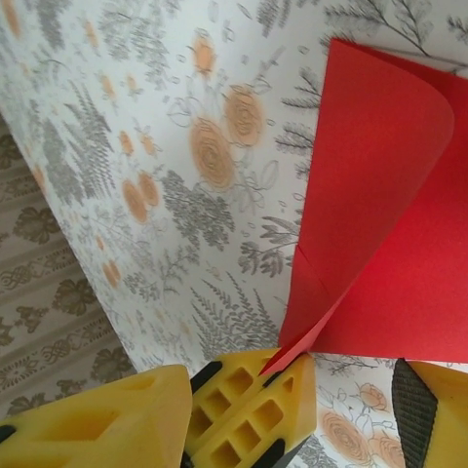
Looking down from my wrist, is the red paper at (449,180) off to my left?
no
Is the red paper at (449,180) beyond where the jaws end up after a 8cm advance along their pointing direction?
no
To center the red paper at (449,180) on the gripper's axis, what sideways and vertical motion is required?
5.1cm right and 3.5cm up
